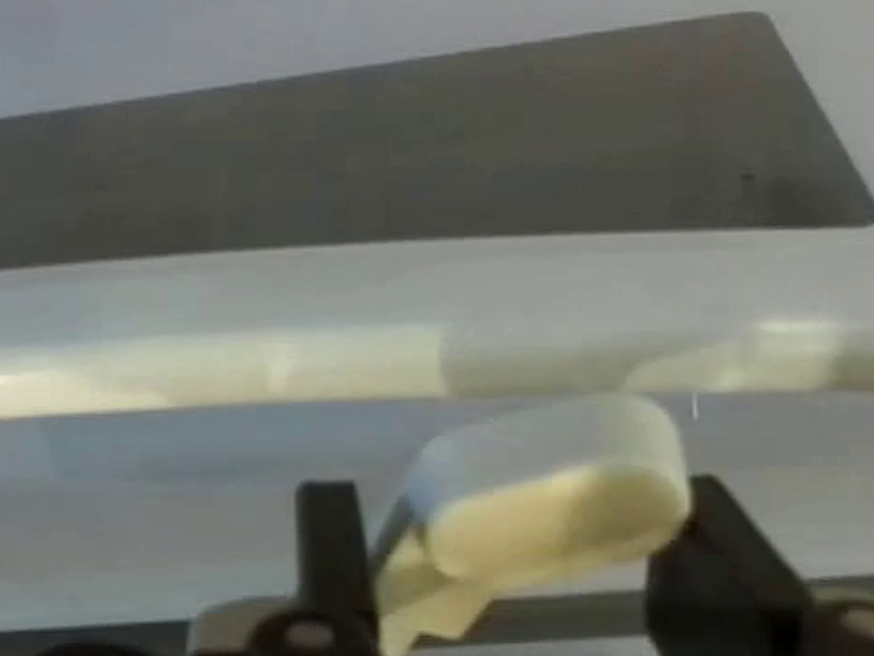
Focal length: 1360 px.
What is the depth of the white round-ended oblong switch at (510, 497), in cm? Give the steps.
Physical size ≈ 2.1 cm
Edge pixels: (479, 424), (547, 582)
Apparent size = √((547 − 479)² + (582 − 424)²) = 172 px
Distance from the camera = focal length × physical size ÷ apparent size = 1360 × 2.1 ÷ 172 = 16.6 cm
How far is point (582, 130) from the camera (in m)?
0.369
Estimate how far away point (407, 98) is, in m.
0.413
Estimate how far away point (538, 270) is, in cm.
20.9
